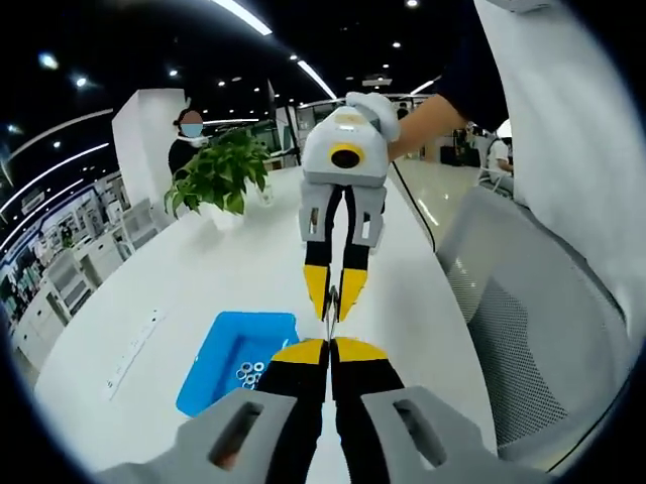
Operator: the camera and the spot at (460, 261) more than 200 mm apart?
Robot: Yes.
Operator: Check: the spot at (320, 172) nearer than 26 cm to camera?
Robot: Yes.
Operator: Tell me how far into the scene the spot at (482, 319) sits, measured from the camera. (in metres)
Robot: That's 0.250 m.
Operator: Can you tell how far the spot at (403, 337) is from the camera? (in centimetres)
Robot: 25.8 cm, roughly.
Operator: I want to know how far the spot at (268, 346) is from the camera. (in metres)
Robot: Approximately 0.275 m.
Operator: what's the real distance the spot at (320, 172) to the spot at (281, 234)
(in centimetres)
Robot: About 44.1 cm, straight-line.
